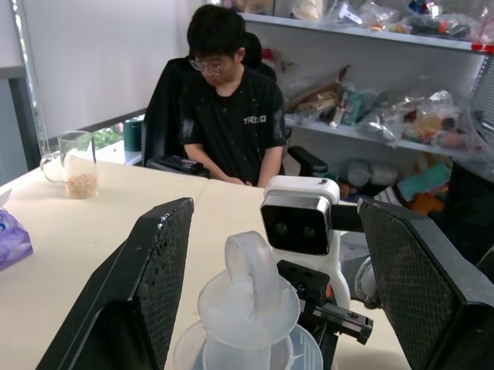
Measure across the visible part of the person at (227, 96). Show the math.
Physical size ≈ 38.7 cm
Endpoints: (180, 96), (282, 96)
Size in pixels = 282 - 180 = 102 px
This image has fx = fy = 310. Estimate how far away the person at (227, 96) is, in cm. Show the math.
Depth = focal length * physical size / size in pixels = 310 * 38.7 / 102 = 117.6 cm
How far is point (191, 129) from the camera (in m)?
1.156
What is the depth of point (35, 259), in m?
0.437
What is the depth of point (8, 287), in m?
0.388
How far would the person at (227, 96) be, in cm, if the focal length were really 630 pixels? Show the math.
Depth = focal length * physical size / size in pixels = 630 * 38.7 / 102 = 239.0 cm
